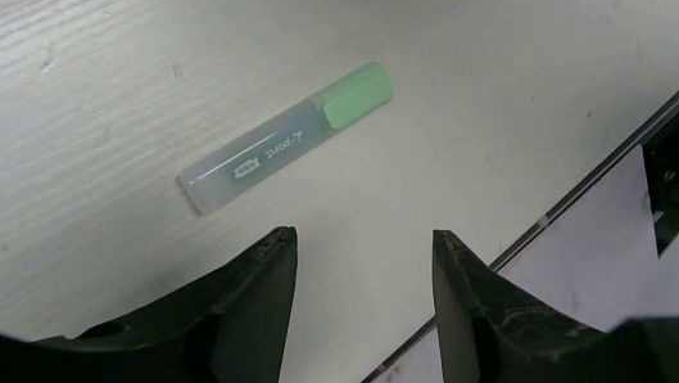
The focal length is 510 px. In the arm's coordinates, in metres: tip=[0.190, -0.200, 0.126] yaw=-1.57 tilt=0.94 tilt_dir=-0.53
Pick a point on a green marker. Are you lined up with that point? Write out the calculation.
Green marker: pixel (288, 139)
Going straight down, the gripper lands at: (239, 197)
Offset right in the picture ≈ 0.022 m
Offset up in the picture ≈ 0.028 m
Picture right, in the arm's axes = (cos(yaw), sin(yaw)) = (cos(-1.57), sin(-1.57)) = (0.001, -1.000)
Picture up, in the arm's axes = (-sin(yaw), cos(yaw)) = (1.000, 0.001)
Move = offset right * picture right + offset up * picture up = 0.022 * (0.001, -1.000) + 0.028 * (1.000, 0.001) = (0.028, -0.022) m
Target = tip + move = (0.190, -0.200) + (0.028, -0.022) = (0.218, -0.222) m
Distance to move = sqrt(0.028^2 + (-0.022)^2) = 0.036 m
Lined up (within 0.02 m)? 0.036 >= 0.02, so no
